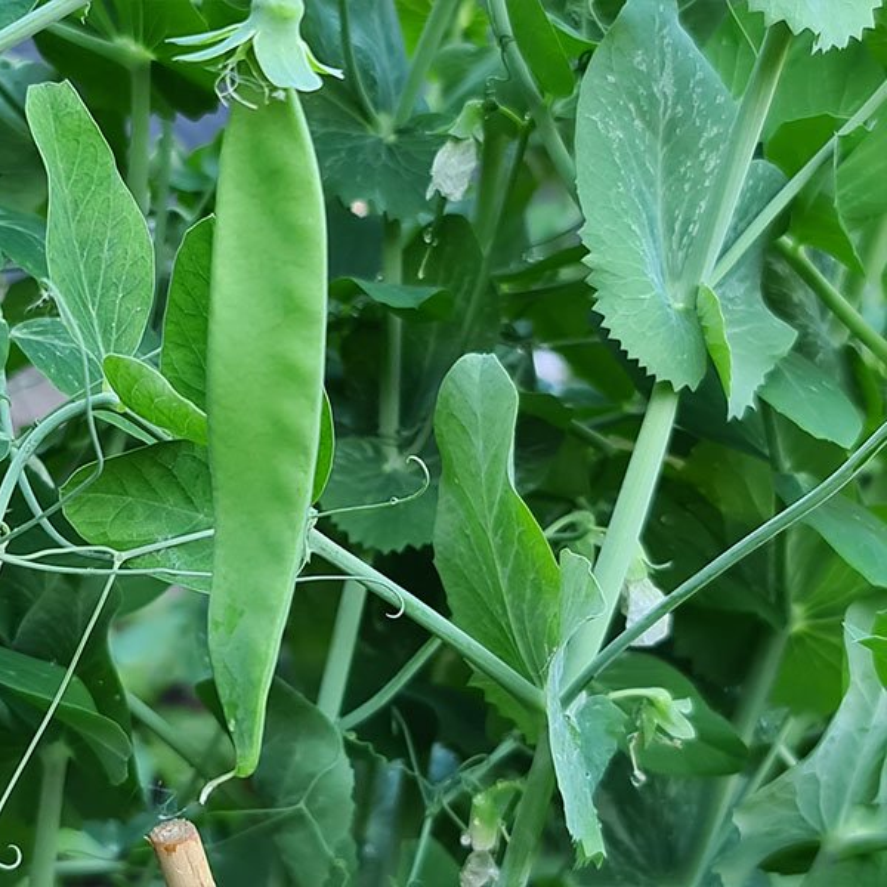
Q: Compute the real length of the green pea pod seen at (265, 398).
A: I make the green pea pod seen at (265, 398) about 8.5 cm.
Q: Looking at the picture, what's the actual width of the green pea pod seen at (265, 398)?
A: Best guess: 1.3 cm.
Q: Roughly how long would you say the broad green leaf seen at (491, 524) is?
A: It measures roughly 5.2 cm.
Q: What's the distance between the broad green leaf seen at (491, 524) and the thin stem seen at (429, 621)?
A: Approximately 1.8 cm.
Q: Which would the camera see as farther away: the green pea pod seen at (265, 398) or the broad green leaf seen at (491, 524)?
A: My answer is the broad green leaf.
